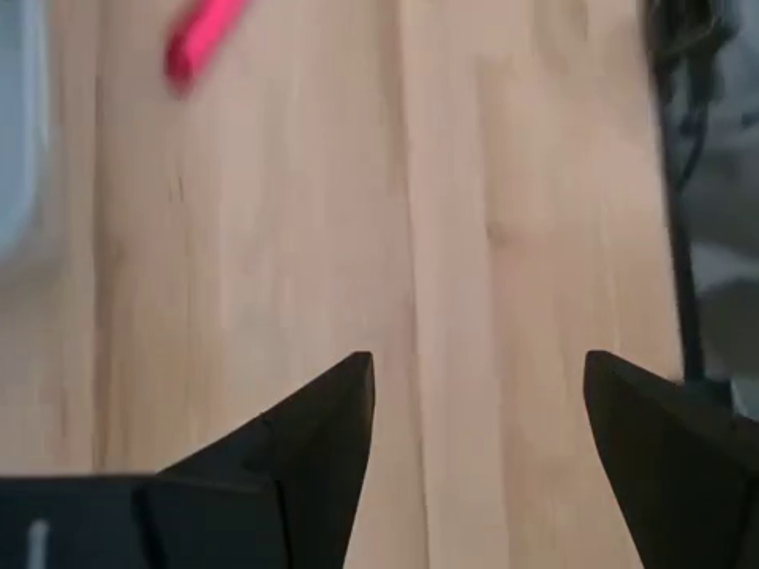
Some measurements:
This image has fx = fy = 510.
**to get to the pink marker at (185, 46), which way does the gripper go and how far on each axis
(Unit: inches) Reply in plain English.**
Estimate: 4.7 inches left, 3.1 inches up and 5.6 inches forward.

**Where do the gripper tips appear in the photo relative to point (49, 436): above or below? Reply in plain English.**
In the photo, the gripper tips are above point (49, 436).

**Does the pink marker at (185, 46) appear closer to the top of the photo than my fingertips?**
Yes.

